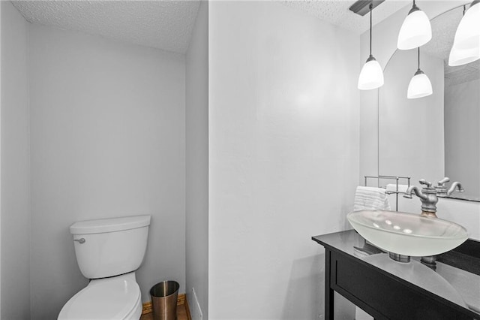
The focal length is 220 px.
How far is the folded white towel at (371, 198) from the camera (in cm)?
129.1
